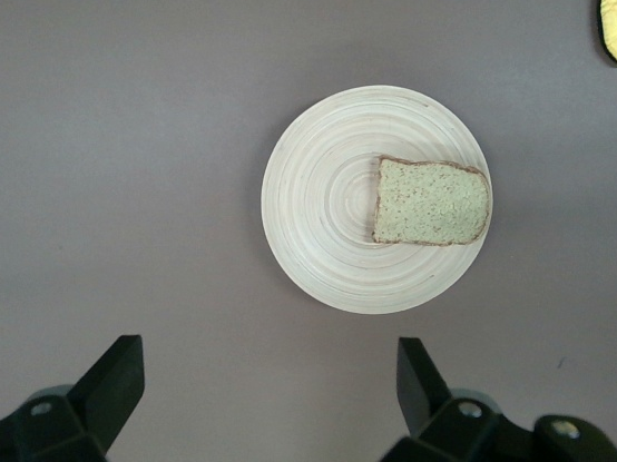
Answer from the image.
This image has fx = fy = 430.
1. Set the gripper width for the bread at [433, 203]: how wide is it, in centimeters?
13.9 cm
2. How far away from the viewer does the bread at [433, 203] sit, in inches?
22.2 in
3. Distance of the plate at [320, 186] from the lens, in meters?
0.591 m
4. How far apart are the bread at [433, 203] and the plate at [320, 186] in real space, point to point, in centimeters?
15.1 cm
